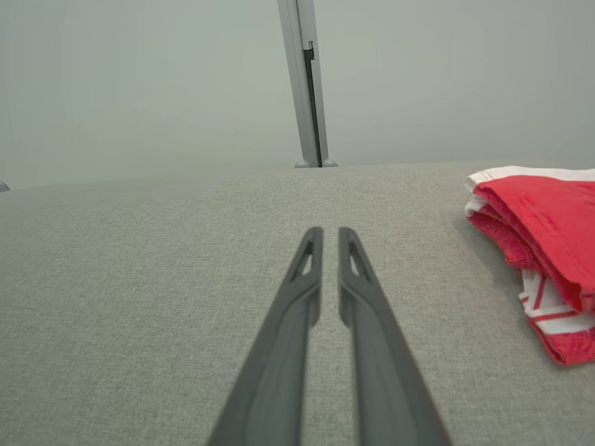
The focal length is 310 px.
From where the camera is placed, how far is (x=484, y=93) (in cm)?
58.5

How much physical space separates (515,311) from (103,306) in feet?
1.080

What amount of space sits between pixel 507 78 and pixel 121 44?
815mm

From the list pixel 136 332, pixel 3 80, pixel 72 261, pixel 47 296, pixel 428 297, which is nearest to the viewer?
pixel 428 297

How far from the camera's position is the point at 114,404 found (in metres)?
0.207

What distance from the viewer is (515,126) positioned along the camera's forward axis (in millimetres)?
607

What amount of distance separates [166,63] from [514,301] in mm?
769

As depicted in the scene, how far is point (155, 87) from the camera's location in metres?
0.720

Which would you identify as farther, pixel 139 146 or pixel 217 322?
pixel 139 146

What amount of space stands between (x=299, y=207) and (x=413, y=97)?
0.442 metres

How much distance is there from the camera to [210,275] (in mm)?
282

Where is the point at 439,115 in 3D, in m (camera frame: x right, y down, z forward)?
(0.310, -0.238, 0.632)

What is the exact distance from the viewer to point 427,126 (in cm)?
65.1

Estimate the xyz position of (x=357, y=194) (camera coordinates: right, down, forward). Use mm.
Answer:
(73, -36, 366)

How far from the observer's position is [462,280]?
0.231 m

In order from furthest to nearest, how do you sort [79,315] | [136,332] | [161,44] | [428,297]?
1. [161,44]
2. [79,315]
3. [136,332]
4. [428,297]

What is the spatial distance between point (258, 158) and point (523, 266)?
26.14 inches

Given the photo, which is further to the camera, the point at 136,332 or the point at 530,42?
the point at 530,42

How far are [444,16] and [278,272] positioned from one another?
58.0 centimetres

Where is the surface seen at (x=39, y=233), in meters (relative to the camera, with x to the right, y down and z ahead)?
(-0.319, 0.013, 0.405)

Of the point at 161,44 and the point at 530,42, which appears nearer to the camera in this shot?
the point at 530,42

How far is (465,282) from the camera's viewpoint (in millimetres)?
229

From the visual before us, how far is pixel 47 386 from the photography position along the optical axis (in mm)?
226
